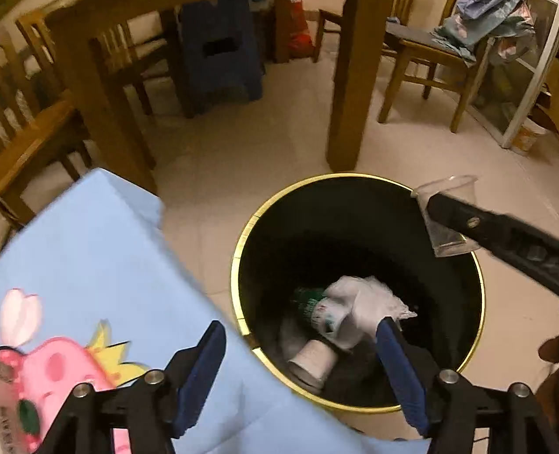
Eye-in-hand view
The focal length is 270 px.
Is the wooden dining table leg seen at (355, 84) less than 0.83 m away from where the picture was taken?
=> yes
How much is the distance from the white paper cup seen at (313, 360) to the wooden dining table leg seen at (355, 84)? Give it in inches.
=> about 26.9 in
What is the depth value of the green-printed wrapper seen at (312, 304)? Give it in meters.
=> about 0.394 m
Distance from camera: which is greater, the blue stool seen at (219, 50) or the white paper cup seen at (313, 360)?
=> the blue stool
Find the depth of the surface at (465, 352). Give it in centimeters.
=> about 18.0 cm
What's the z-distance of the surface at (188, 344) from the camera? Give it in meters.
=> about 0.164 m
